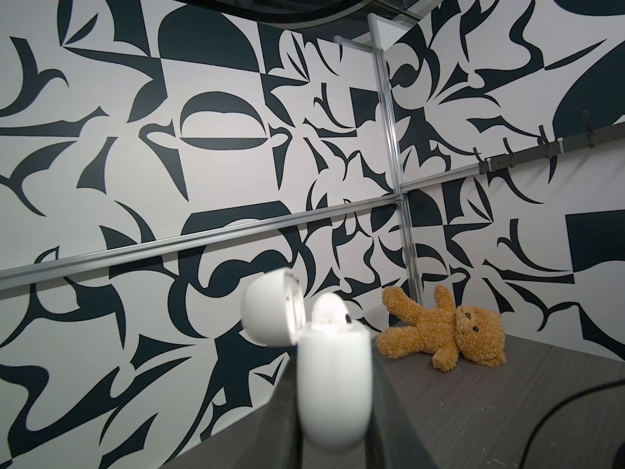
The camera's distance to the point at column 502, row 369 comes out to 0.568m.
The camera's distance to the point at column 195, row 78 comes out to 0.647m.
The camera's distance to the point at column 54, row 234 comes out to 0.523m.
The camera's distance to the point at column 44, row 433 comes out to 0.512m.
